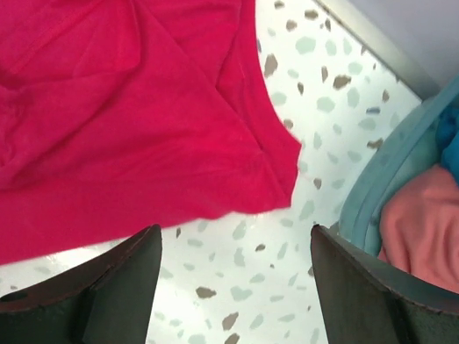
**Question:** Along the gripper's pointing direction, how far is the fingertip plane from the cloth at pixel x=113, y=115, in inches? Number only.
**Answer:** 5.4

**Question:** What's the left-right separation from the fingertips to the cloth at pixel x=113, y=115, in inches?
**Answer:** left by 3.8

